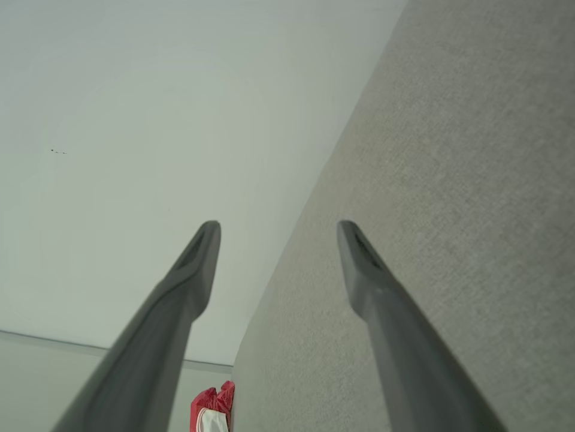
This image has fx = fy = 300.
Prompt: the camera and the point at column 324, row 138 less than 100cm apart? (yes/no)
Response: yes

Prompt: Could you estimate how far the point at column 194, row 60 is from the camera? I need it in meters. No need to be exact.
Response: 0.53m

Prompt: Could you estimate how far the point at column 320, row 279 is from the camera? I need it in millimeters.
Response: 329mm

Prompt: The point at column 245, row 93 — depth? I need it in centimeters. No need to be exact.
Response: 57cm

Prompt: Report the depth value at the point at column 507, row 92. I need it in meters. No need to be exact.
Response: 0.16m

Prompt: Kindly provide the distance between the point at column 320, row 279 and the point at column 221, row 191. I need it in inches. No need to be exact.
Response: 17in

